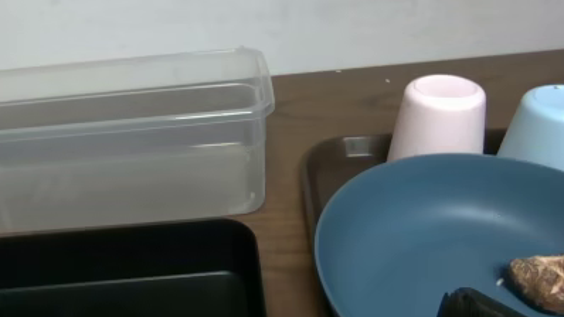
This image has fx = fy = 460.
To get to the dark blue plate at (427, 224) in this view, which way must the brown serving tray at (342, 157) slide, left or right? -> right
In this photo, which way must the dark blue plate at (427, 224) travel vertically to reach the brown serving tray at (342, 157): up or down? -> up
